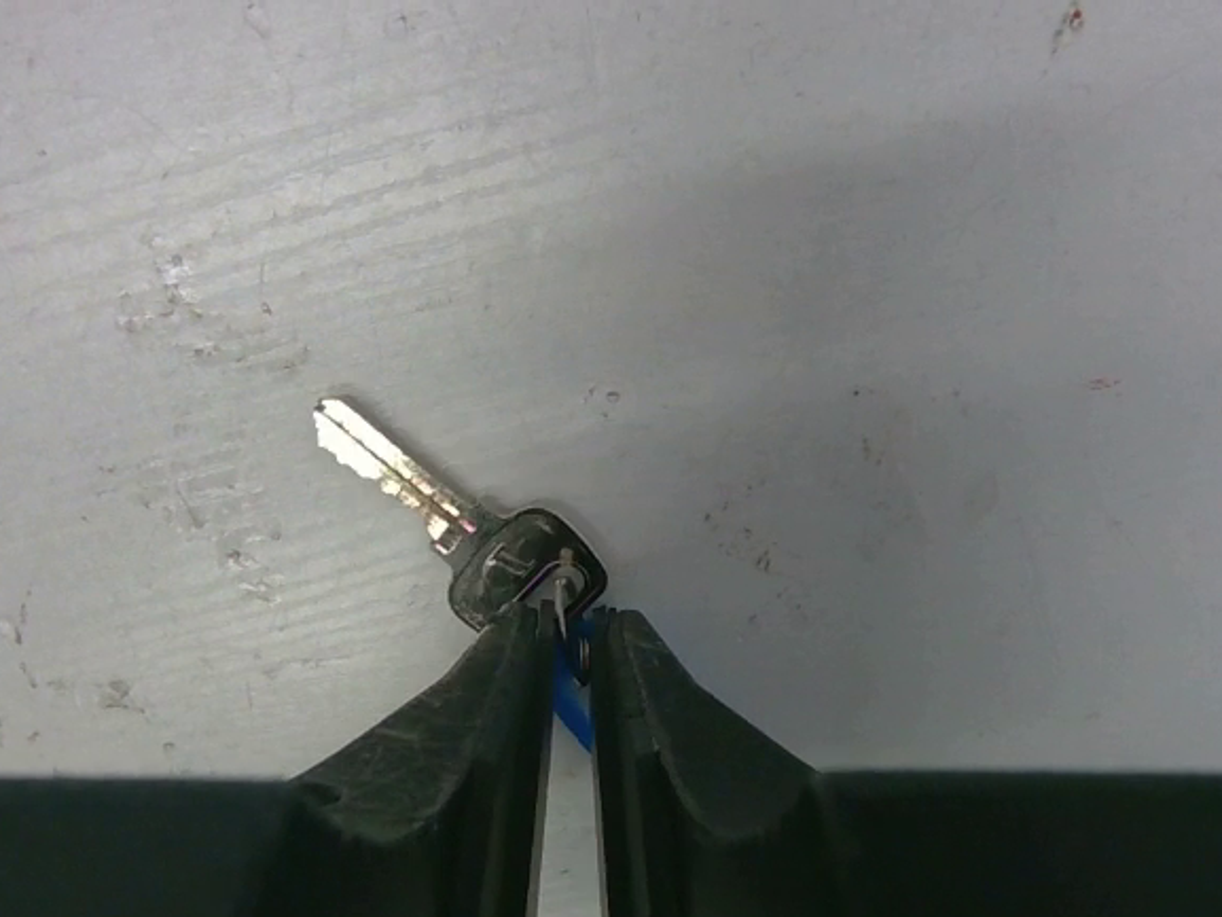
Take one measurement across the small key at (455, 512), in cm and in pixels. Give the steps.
Actual span ≈ 4.3 cm
Endpoints: (344, 401), (534, 591)
Apparent span = √((534 - 344)² + (591 - 401)²) = 269 px
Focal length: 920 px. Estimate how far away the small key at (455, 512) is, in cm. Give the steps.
Depth = focal length · actual span / apparent span = 920 · 4.3 / 269 = 14.7 cm
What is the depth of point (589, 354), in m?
0.144
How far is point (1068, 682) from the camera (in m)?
0.160
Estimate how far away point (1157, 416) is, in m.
0.147
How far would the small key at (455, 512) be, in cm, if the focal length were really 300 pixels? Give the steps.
Depth = focal length · actual span / apparent span = 300 · 4.3 / 269 = 4.8 cm
